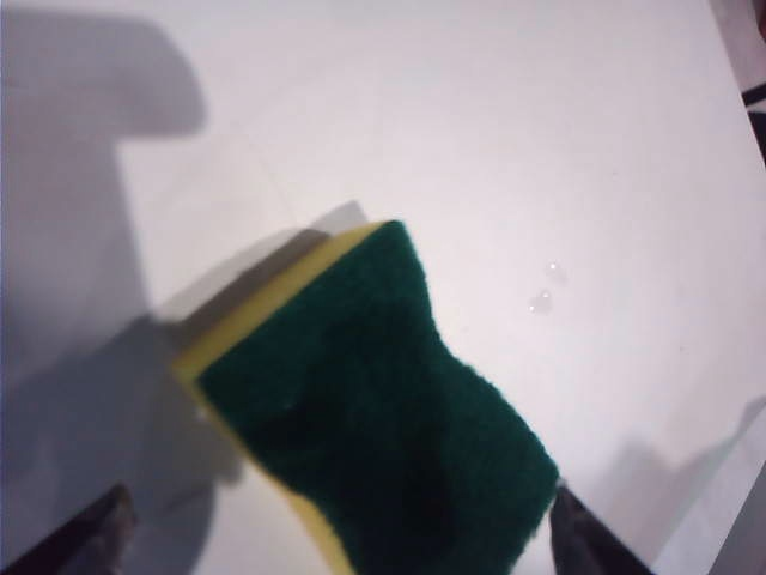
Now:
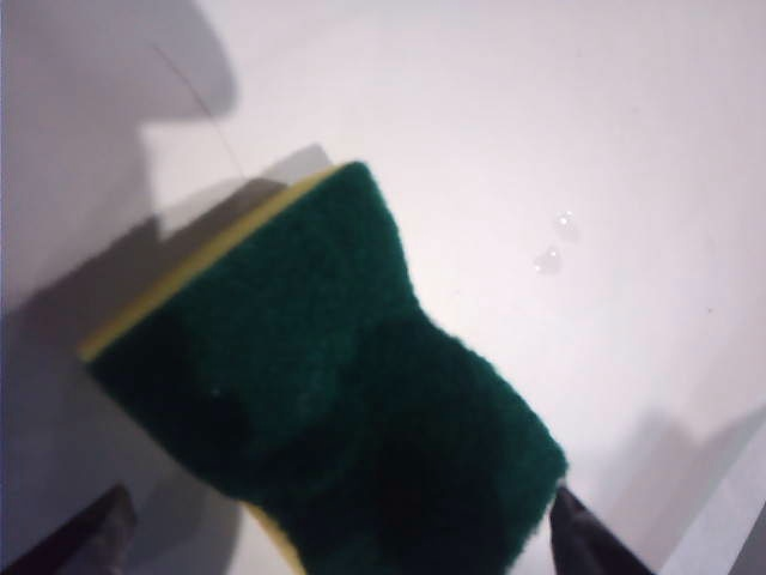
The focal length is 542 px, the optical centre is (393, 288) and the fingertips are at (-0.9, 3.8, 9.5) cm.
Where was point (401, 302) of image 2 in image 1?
[427, 336]
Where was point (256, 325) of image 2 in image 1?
[318, 351]
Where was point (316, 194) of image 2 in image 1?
[364, 246]
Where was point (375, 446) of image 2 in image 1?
[405, 454]
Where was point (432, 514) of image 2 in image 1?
[450, 515]
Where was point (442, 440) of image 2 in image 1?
[458, 452]
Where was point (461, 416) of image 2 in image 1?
[474, 431]
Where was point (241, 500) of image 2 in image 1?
[302, 495]
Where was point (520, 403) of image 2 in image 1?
[521, 423]
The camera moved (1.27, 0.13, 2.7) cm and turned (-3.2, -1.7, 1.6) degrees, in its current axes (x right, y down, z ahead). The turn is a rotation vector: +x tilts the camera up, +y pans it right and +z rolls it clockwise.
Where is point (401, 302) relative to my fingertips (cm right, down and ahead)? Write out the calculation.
In image 1: (427, 336)
Lens distortion: small
With the camera's turn undone = (427, 336) rotated by (3.2, 1.7, -1.6) degrees = (444, 304)
Shift in x = 444 − 401 = 43 px
Pixels from centre = 444 − 393 = 51 px
Depth = (focal length × move right − pixels from centre × move ahead) / shift = (542 × 1.27 − 51 × 2.7) / 43 = (688.34 − 137.7) / 43 = 550.64 / 43 = 12.8 cm
Right of the camera = (x − centre x) × depth / focal length = (401 − 393) × 12.8 / 542 = 0.2 cm
Down from the camera = (y − centre y) × depth / focal length = (302 − 288) × 12.8 / 542 = 0.3 cm
From the fingertips = (right, down, depth) − fingertips = (0.2, 0.3, 12.8) − (-0.9, 3.8, 9.5) = (1.1, -3.5, 3.3) cm
Is that point where the fingertips would close? no
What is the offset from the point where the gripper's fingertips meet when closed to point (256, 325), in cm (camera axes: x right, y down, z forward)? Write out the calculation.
In image 1: (318, 351)
Lens distortion: small
With the camera's turn undone = (318, 351) rotated by (3.2, 1.7, -1.6) degrees = (336, 322)
Shift in x = 336 − 256 = 80 px
Pixels from centre = 336 − 393 = -57 px
Depth = (focal length × move right − pixels from centre × move ahead) / shift = (542 × 1.27 − (-57) × 2.7) / 80 = (688.34 − (-153.9)) / 80 = 842.24 / 80 = 10.5 cm
Right of the camera = (x − centre x) × depth / focal length = (256 − 393) × 10.5 / 542 = -2.7 cm
Down from the camera = (y − centre y) × depth / focal length = (325 − 288) × 10.5 / 542 = 0.7 cm
From the fingertips = (right, down, depth) − fingertips = (-2.7, 0.7, 10.5) − (-0.9, 3.8, 9.5) = (-1.8, -3.1, 1.0) cm
Is that point where the fingertips would close? no
